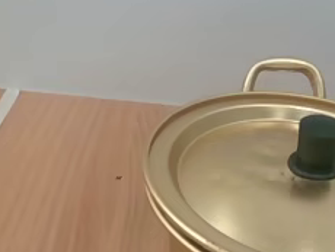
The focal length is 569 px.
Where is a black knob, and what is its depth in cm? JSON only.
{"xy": [316, 149], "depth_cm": 26.9}
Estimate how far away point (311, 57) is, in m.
0.470
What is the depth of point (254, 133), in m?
0.320
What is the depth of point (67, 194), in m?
0.373
